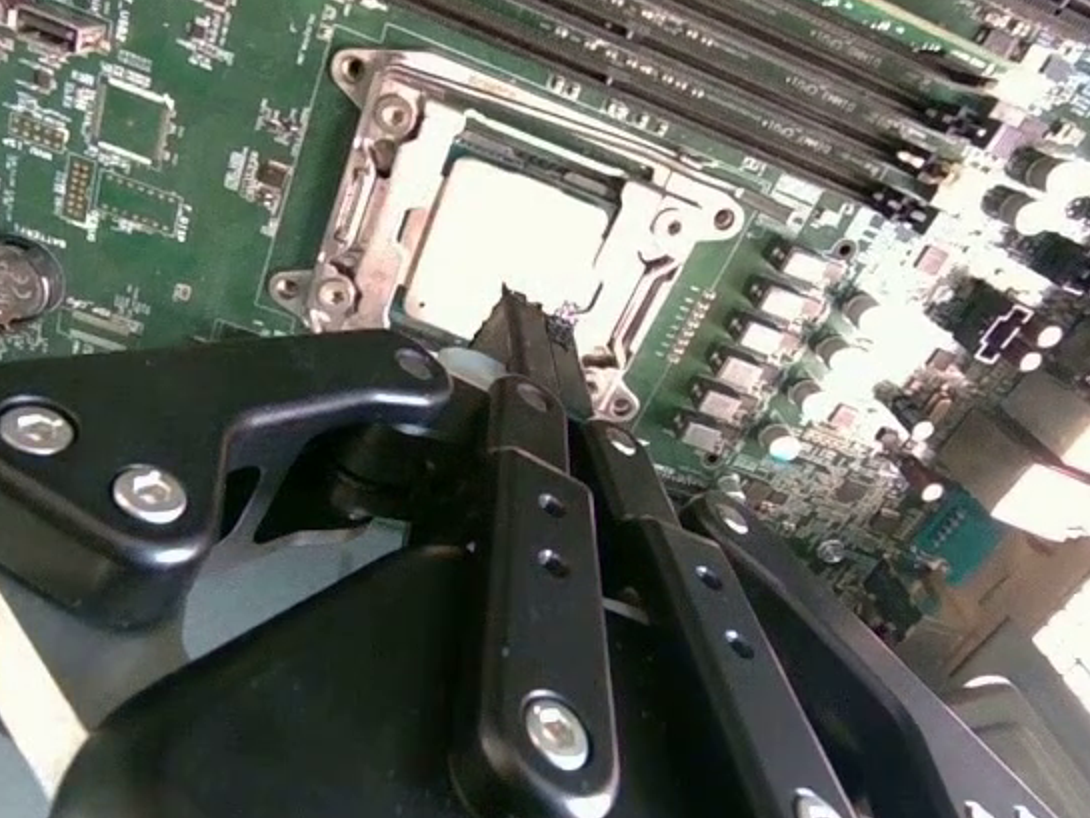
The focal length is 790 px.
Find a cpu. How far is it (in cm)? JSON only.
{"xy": [499, 241], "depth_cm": 18.8}
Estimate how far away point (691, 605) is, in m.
0.086
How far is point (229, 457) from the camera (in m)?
0.083
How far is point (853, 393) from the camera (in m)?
0.215
